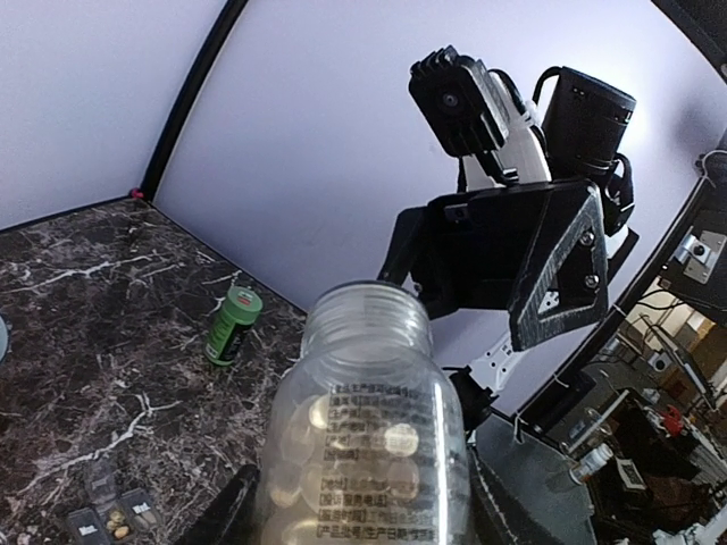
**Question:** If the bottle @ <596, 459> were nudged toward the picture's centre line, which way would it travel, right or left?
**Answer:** Left

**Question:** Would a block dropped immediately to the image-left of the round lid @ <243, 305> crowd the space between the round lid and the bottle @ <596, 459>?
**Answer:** No

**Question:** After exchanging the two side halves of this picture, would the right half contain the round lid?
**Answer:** Yes

